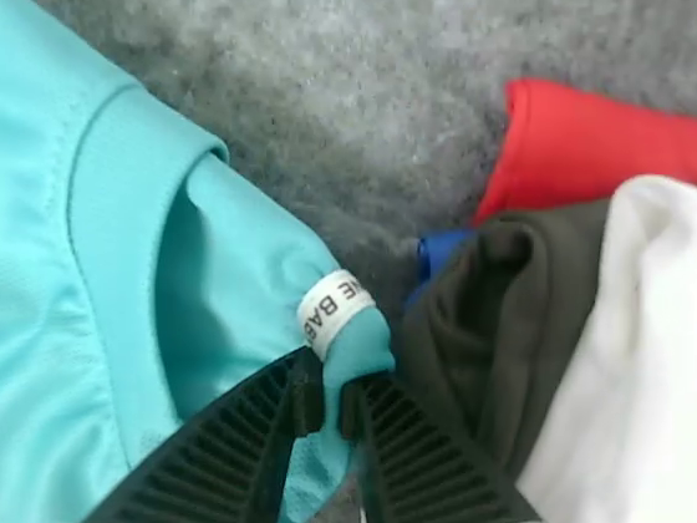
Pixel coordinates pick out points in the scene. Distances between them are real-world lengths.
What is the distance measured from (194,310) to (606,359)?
0.281 feet

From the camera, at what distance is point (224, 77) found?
14.2 cm

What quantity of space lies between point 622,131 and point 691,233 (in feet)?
0.155

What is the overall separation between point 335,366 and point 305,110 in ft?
0.219

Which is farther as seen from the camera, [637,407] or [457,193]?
[457,193]

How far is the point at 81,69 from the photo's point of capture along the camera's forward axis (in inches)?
4.63

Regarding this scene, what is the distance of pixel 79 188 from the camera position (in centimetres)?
11.8

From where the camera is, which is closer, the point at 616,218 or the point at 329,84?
the point at 616,218

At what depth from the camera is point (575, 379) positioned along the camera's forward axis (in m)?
0.096

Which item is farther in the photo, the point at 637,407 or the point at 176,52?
the point at 176,52

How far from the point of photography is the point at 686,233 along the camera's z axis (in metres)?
0.092

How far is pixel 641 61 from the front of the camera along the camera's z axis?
0.149 m

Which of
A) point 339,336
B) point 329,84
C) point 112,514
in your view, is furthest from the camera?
point 329,84

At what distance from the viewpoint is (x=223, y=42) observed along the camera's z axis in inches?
5.53

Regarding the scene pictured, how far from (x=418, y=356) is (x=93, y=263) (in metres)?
0.071

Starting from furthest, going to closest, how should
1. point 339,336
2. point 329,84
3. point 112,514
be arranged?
point 329,84 → point 339,336 → point 112,514

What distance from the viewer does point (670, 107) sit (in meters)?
0.153

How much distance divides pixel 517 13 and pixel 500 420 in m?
0.103

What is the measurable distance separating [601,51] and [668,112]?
2.6 centimetres

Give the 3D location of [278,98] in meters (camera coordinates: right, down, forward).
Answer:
(-0.018, -0.041, 0.145)

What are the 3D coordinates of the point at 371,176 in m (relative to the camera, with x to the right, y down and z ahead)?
(0.006, -0.023, 0.151)

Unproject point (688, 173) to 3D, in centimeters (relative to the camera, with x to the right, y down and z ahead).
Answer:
(8.1, -2.1, 13.2)

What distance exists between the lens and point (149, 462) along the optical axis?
3.54 inches
